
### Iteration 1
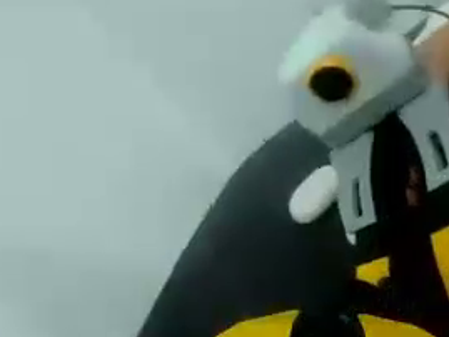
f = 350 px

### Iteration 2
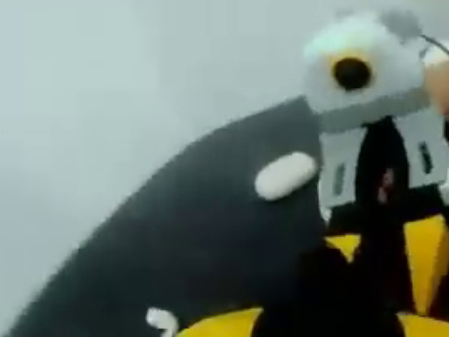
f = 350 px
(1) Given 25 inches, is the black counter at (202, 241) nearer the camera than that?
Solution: yes
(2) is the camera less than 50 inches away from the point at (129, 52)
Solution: yes
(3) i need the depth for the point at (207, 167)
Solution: Maybe 23 inches.
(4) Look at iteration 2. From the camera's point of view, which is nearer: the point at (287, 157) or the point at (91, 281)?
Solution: That would be the point at (287, 157).
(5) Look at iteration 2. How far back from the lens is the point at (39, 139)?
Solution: The point at (39, 139) sits about 23 inches away.
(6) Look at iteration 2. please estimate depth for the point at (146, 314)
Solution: The point at (146, 314) sits about 11 inches away.
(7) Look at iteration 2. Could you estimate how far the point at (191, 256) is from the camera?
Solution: Roughly 13 inches.
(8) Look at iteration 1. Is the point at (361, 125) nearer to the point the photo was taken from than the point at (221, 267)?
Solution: yes
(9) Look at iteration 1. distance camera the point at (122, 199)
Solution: The camera is 27 inches from the point at (122, 199).
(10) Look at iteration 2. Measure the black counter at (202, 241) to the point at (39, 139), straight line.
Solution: Around 16 inches, point to point.
